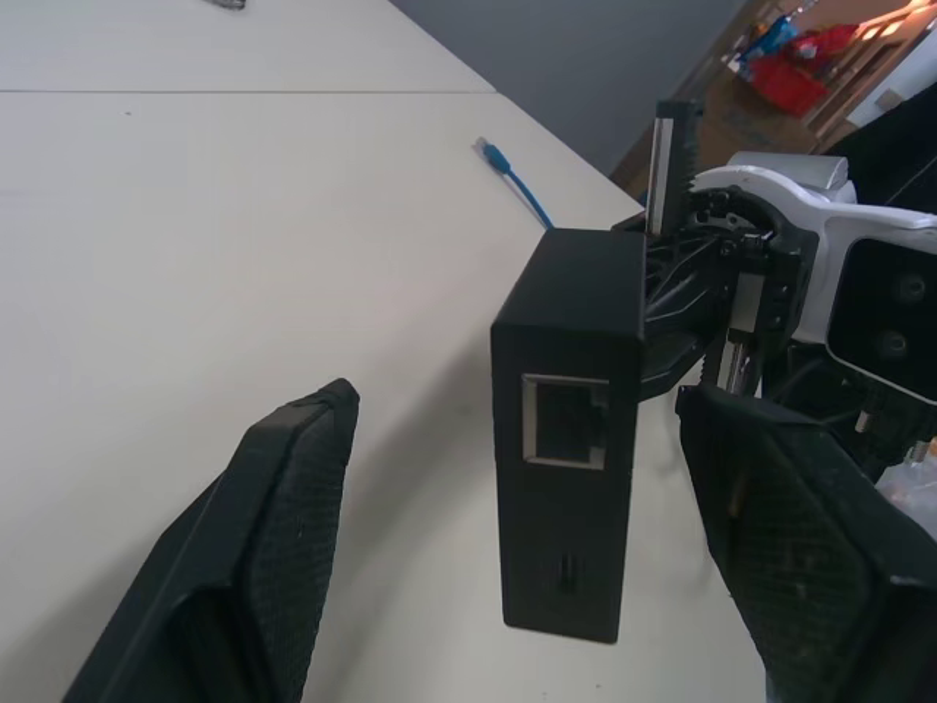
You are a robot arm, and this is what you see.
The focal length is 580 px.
- need width of the black box near 567,330
- 0.8 inches
- how long is the thing, the black box near 567,330
- 3.0 inches
